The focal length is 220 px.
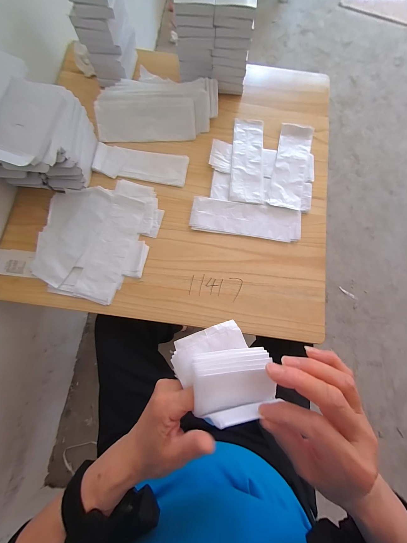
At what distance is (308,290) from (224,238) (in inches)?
8.99

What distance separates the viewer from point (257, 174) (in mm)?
550

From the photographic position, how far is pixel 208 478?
1.029 feet

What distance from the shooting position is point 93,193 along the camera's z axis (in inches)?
20.62

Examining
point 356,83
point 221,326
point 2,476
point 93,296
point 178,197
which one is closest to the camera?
point 221,326

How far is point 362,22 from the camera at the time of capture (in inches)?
48.13

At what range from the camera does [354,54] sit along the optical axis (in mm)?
1167

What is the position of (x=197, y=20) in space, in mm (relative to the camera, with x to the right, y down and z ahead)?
(-12, -524, 454)

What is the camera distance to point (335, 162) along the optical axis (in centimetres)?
109.0

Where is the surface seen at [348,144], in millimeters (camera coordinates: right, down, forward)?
(718, -632, 1086)

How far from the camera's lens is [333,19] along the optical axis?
4.164 ft

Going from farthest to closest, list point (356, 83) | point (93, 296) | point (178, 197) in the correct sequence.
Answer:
point (356, 83)
point (178, 197)
point (93, 296)

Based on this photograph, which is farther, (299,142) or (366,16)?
(366,16)

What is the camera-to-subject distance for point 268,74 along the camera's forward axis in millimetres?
612

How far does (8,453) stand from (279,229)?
97.8 cm

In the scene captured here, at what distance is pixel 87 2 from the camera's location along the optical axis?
1.429 feet

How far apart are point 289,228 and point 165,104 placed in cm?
42.4

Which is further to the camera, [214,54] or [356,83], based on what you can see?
[356,83]

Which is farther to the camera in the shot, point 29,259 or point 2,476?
point 2,476

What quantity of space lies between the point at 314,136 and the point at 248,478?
74.0cm

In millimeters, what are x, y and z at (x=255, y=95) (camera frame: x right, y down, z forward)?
(143, -481, 597)

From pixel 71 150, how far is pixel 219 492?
0.64 meters

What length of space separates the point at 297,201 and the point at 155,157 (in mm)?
368
